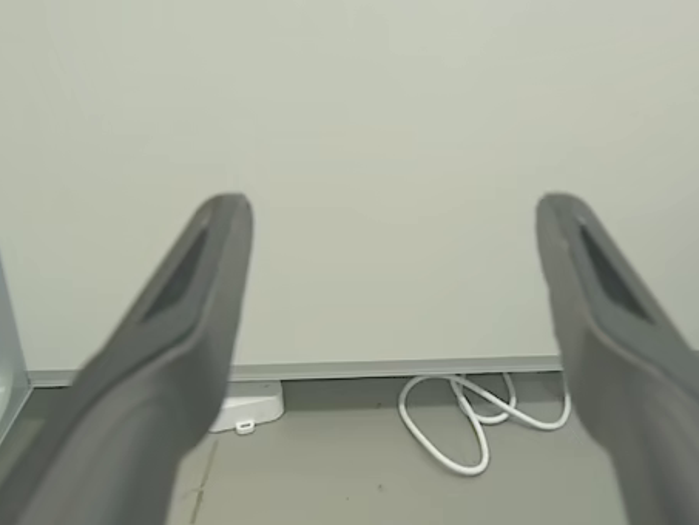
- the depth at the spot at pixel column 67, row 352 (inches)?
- ~32.5 inches
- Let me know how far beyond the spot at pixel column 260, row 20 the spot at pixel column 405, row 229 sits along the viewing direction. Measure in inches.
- ~4.1 inches
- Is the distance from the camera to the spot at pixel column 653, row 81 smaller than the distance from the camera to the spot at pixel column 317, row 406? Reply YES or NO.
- YES
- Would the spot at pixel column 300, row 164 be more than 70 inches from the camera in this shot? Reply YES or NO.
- NO
